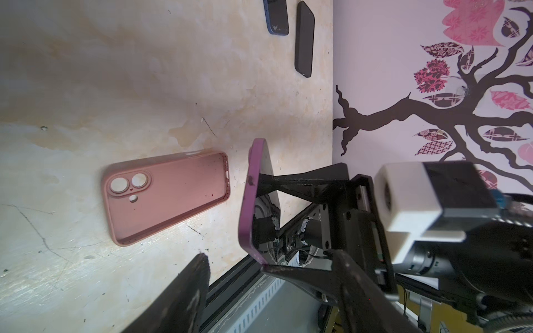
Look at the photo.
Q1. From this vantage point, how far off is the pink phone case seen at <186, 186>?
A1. I'd say 0.246 metres.

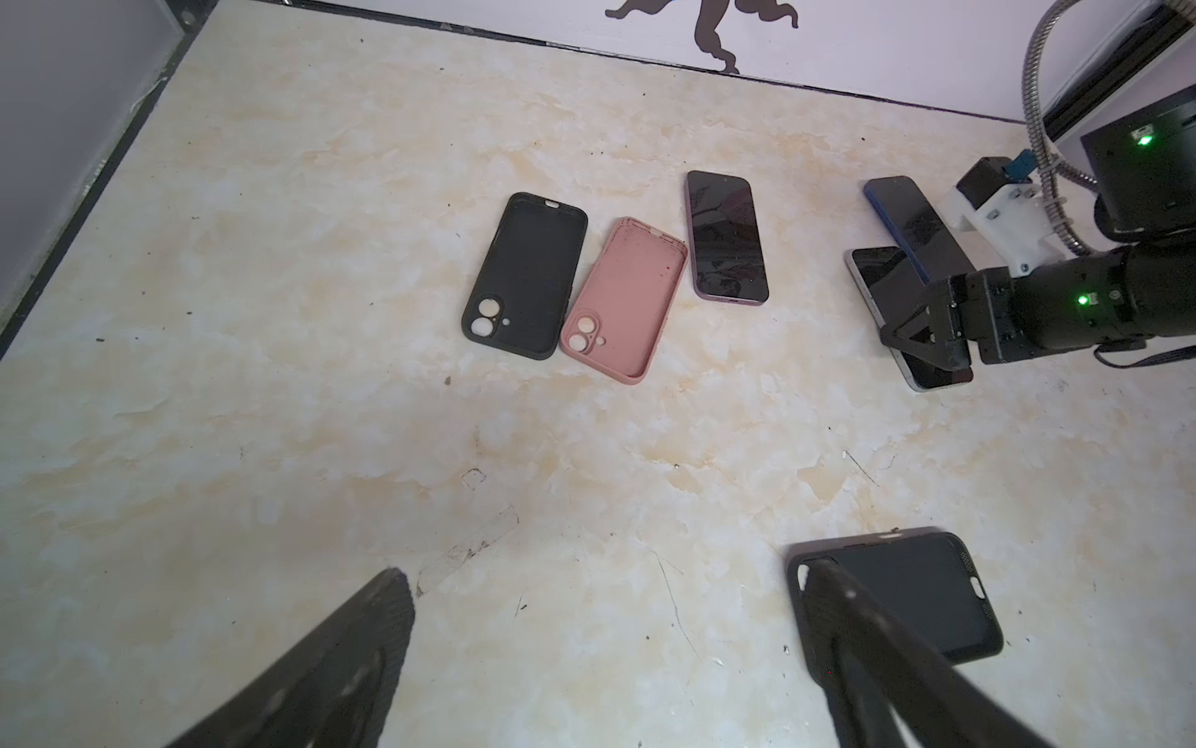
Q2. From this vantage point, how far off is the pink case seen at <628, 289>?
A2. I'd say 0.367 metres.

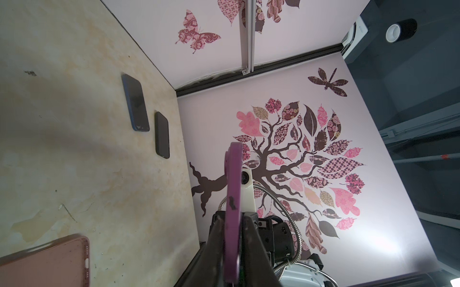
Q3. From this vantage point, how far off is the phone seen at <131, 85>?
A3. I'd say 0.445 metres.

